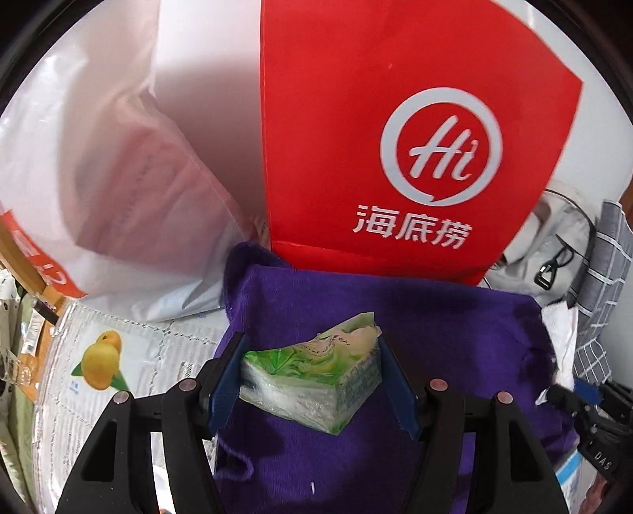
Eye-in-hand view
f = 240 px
how about the spot at pixel [407, 174], is it farther than 30 centimeters from the camera
(Y/N) -> N
Give me the depth of the spot at pixel [352, 350]. -> 9.7 centimeters
closer one? the spot at pixel [287, 195] / the spot at pixel [260, 307] -> the spot at pixel [287, 195]
depth of the spot at pixel [277, 320] -> 19.5 centimeters
What depth would a depth sensor at the camera report for the spot at pixel [333, 249]? -> 20.0 centimeters
What is the direct line distance between the spot at pixel [287, 195] and the spot at pixel [352, 350]? -> 11.5 centimeters
I'd like the distance from the camera to the spot at pixel [209, 103]. -> 18.1 centimeters
